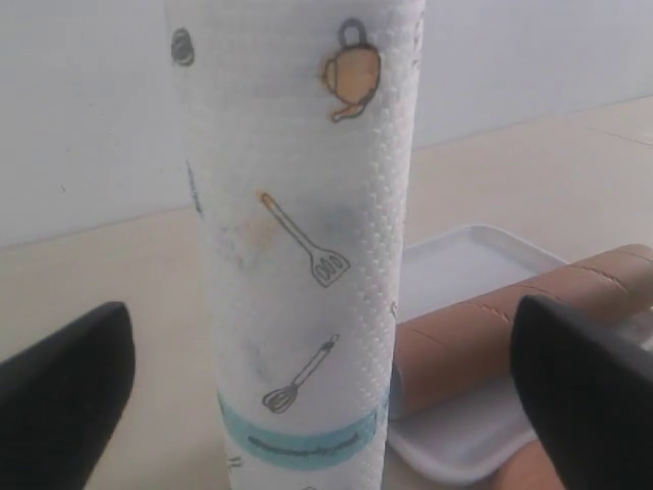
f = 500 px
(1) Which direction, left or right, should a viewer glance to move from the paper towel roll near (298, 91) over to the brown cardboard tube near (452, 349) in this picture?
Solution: right
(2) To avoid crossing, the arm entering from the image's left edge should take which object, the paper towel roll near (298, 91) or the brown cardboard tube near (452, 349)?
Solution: the paper towel roll
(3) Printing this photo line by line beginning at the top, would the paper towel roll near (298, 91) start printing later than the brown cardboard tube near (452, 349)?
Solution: no
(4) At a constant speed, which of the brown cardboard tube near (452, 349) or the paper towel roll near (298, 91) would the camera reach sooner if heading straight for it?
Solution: the paper towel roll
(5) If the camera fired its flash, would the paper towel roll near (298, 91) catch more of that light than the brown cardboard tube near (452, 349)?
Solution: yes
